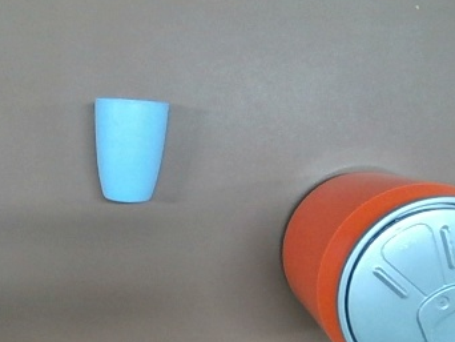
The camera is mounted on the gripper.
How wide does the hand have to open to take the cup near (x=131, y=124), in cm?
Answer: Around 6.9 cm, I'd say.
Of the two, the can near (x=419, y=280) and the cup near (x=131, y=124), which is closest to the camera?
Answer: The can is in front.
